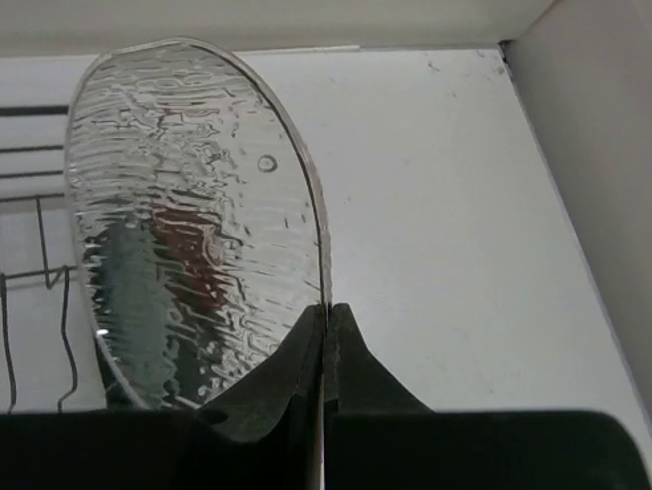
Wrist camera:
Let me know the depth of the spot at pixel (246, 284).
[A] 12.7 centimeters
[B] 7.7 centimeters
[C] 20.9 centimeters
C
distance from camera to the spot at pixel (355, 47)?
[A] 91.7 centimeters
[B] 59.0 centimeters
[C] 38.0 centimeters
B
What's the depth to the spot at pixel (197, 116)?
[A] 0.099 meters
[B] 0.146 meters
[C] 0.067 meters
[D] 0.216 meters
D
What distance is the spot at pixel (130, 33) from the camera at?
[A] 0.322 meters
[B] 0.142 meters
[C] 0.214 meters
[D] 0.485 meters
D
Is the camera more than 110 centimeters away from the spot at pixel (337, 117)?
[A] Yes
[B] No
B
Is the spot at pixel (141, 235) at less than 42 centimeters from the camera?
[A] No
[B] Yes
B
